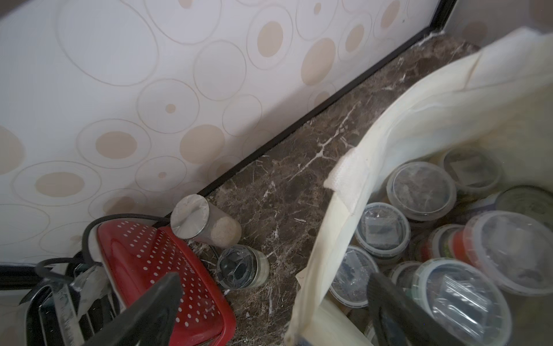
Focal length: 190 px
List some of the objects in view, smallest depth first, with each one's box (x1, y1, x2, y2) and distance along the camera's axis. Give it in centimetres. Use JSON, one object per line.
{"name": "clear plastic jar", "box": [412, 259, 512, 346], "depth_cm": 17.7}
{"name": "clear plastic jar", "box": [389, 261, 423, 298], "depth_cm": 23.3}
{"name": "clear plastic jar", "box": [420, 224, 465, 262], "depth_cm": 24.1}
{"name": "clear plastic jar", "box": [330, 245, 379, 308], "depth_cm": 25.2}
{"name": "clear plastic jar", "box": [438, 146, 502, 196], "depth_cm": 26.6}
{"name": "clear plastic jar", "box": [355, 202, 411, 264], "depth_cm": 26.7}
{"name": "clear plastic jar", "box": [387, 162, 457, 221], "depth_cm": 26.7}
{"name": "red perforated basket", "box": [97, 220, 236, 346], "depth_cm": 29.3}
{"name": "clear plastic jar", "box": [217, 245, 270, 290], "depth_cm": 30.4}
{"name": "clear plastic jar", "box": [171, 194, 241, 248], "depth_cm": 31.1}

